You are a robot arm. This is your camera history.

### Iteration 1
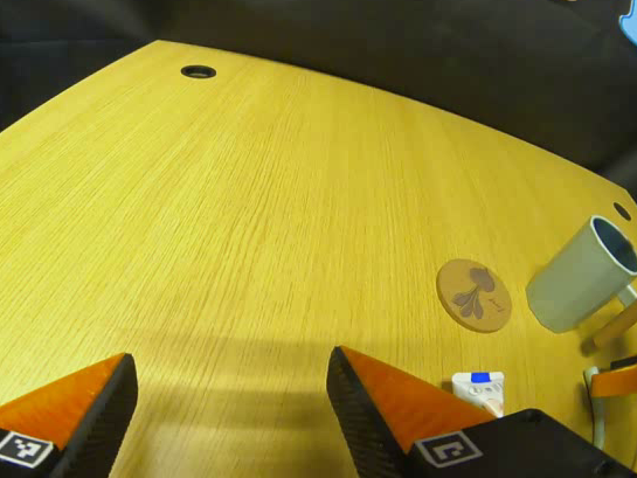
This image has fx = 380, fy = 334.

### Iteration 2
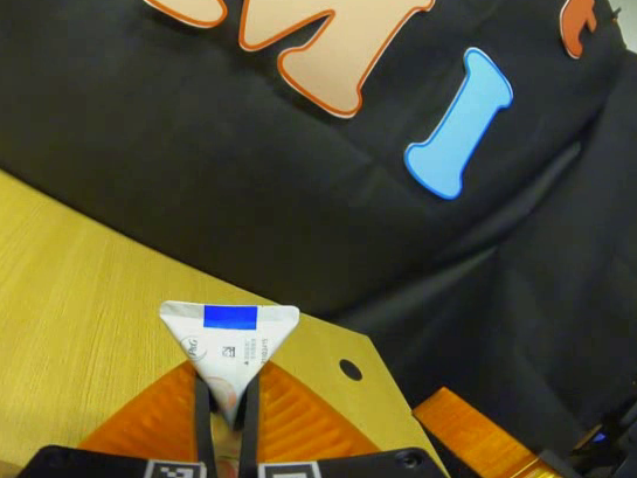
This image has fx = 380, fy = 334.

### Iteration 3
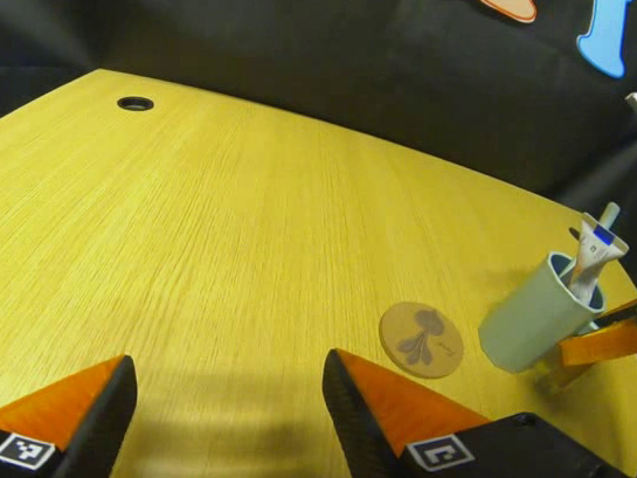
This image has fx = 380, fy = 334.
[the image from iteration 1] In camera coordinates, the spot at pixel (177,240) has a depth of 26 centimeters.
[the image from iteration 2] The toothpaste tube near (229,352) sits 12 centimeters from the camera.
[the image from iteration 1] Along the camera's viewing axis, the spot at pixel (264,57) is 59 centimeters out.
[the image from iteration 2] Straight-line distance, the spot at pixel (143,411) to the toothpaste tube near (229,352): 4 centimeters.
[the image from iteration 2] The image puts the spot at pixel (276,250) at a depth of 60 centimeters.
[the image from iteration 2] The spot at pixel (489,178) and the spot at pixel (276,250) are 41 centimeters apart.
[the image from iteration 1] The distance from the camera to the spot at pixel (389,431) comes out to 9 centimeters.
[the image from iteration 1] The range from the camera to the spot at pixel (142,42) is 53 centimeters.
